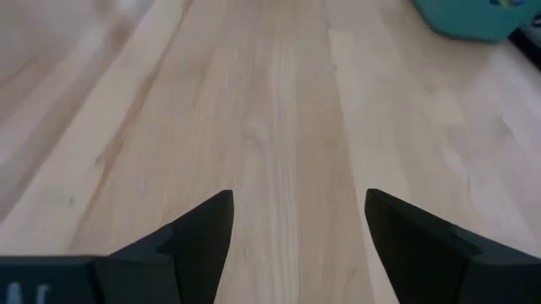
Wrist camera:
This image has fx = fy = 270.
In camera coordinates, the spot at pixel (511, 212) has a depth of 22.2 cm.
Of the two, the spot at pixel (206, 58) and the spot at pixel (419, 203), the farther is the spot at pixel (206, 58).
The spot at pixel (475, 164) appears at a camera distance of 25.0 cm.
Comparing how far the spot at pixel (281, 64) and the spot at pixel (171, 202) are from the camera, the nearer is the spot at pixel (171, 202).
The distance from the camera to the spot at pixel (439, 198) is 22.0 cm.
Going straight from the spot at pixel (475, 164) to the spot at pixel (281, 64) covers 21.4 cm.
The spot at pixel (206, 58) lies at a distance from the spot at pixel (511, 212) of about 31.3 cm.
